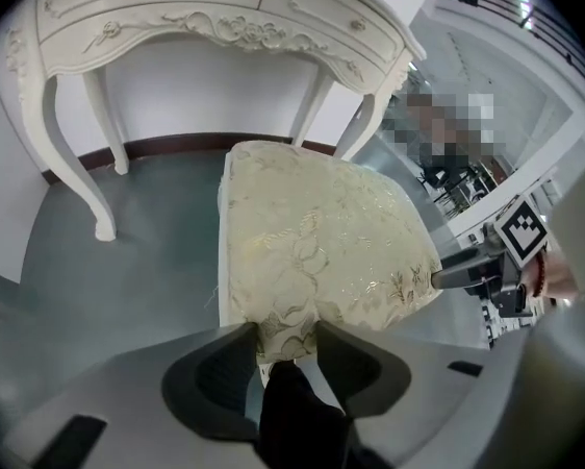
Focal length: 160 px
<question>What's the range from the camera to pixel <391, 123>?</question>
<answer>160.5 in</answer>
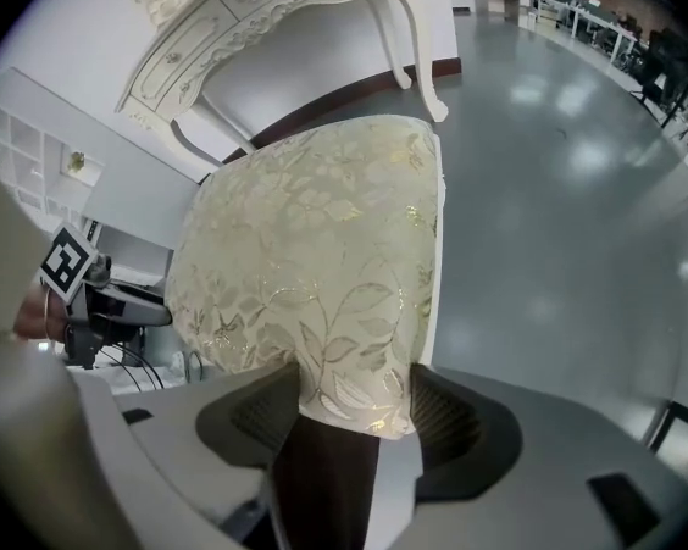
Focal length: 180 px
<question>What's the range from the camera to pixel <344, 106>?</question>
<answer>31.6 in</answer>
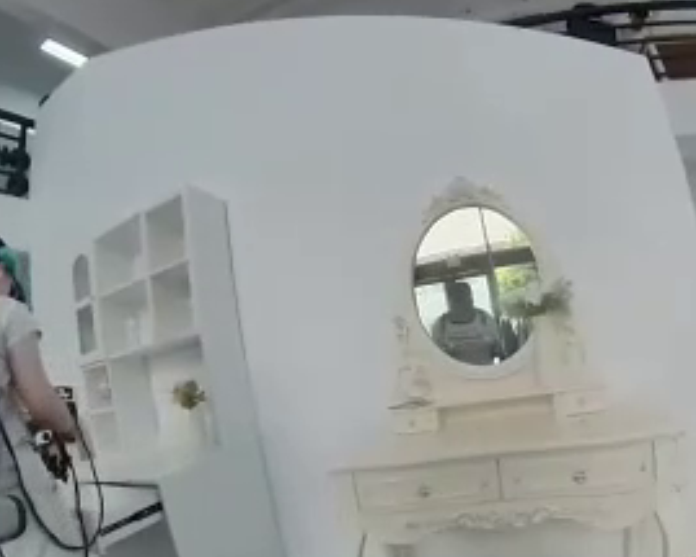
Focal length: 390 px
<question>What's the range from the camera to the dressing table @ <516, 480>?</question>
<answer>32.9 in</answer>
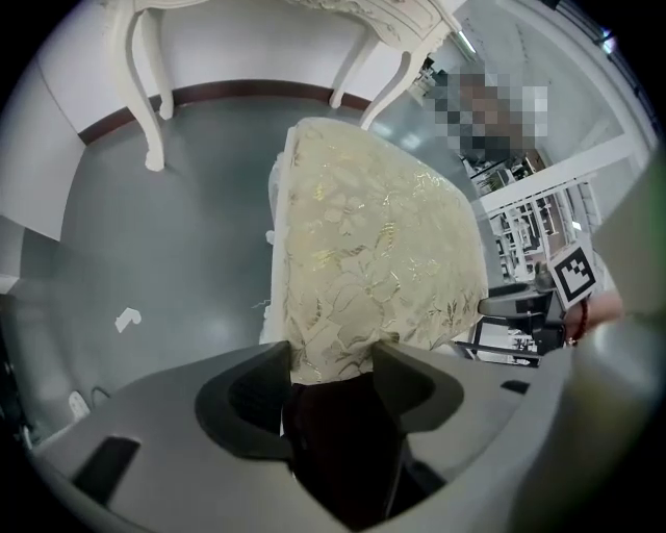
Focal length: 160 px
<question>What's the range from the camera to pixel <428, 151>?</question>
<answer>47.0 in</answer>
